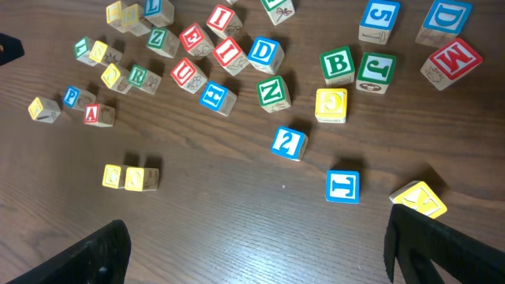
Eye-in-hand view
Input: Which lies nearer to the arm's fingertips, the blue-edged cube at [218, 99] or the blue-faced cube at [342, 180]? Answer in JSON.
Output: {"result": "blue-faced cube"}
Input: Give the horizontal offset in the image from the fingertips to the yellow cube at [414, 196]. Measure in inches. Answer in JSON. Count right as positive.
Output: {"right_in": 5.7}
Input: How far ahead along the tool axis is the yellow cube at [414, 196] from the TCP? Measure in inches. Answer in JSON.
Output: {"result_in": 4.4}
